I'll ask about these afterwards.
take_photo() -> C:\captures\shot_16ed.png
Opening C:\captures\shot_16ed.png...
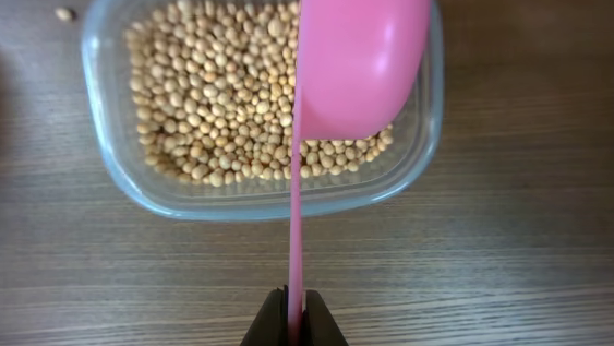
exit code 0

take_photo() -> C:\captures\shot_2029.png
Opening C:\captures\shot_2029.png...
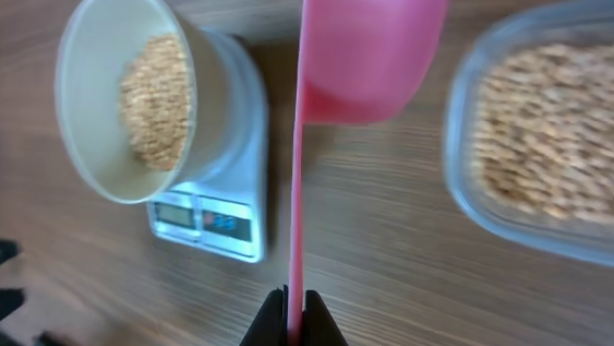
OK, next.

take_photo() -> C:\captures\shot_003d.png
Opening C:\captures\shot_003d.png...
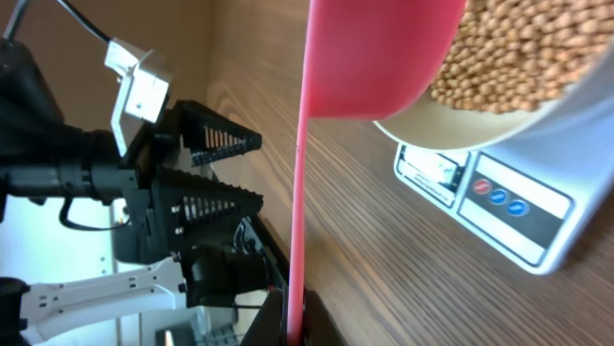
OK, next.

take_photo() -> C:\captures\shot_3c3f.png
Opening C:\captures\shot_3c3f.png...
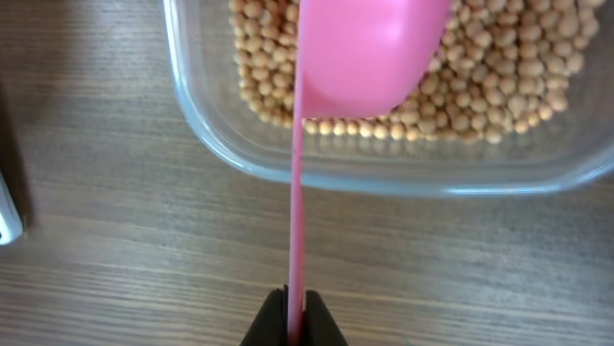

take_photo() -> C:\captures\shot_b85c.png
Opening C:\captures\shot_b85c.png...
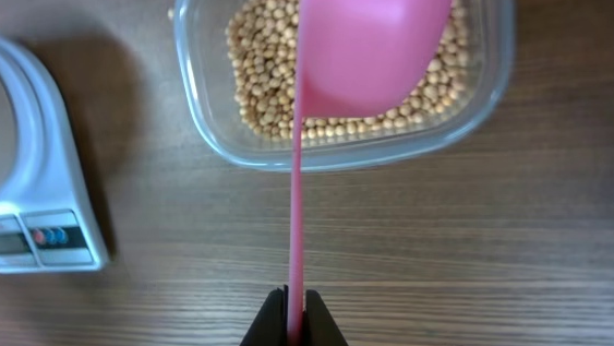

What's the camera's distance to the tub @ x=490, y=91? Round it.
6 inches.
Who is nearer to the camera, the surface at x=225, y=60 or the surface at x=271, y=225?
The surface at x=225, y=60.
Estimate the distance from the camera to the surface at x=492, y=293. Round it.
10 inches.
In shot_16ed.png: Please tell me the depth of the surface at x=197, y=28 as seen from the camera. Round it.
7 inches.
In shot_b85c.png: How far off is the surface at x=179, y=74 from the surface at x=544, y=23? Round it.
10 inches.
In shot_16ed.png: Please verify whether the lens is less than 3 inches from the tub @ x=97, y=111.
No.
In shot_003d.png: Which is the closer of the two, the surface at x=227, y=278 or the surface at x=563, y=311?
The surface at x=563, y=311.
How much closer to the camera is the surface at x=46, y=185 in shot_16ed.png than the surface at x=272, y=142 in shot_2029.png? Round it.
4 inches.
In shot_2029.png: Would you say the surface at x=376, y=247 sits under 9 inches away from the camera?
No.
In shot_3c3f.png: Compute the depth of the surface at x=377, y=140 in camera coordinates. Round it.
6 inches.
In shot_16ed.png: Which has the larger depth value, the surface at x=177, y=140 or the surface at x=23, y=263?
The surface at x=23, y=263.
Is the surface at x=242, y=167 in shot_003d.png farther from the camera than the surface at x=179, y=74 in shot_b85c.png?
Yes.
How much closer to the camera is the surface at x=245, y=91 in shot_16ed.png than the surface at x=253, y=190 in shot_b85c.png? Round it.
3 inches.
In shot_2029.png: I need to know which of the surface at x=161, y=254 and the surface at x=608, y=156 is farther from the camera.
The surface at x=161, y=254.
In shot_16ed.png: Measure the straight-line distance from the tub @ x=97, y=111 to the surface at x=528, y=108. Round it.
10 inches.
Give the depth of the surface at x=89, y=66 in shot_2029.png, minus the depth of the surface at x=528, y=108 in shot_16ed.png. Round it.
3 inches.
